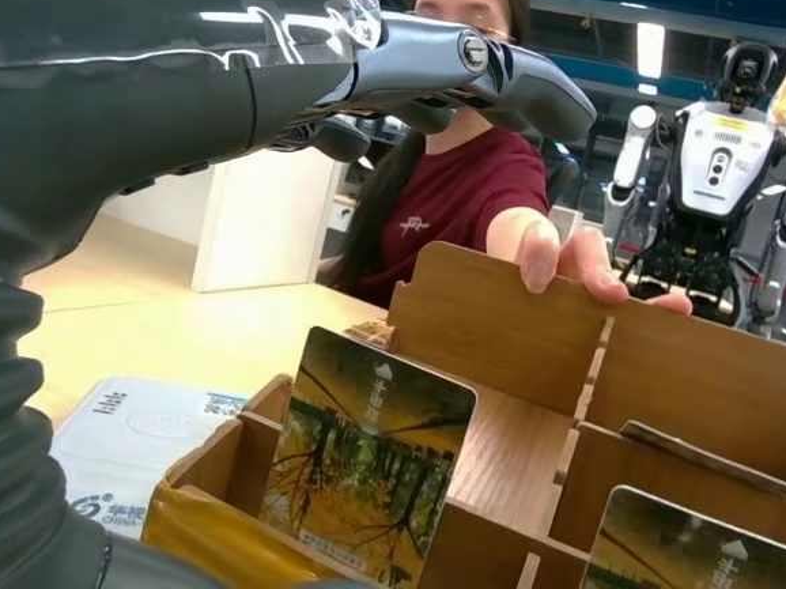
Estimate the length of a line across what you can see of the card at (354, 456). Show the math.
Actual size ~ 4.7 cm
Endpoints: (282, 433), (447, 487)
Apparent size = sqrt((447 - 282)**2 + (487 - 433)**2) = 174 px
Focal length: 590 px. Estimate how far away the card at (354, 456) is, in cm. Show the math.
Depth = focal length * actual size / apparent size = 590 * 4.7 / 174 = 15.9 cm
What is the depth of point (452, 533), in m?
0.147
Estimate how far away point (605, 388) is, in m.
0.247
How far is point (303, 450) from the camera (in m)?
0.155
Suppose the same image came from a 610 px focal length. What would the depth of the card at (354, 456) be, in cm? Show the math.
Depth = focal length * actual size / apparent size = 610 * 4.7 / 174 = 16.5 cm
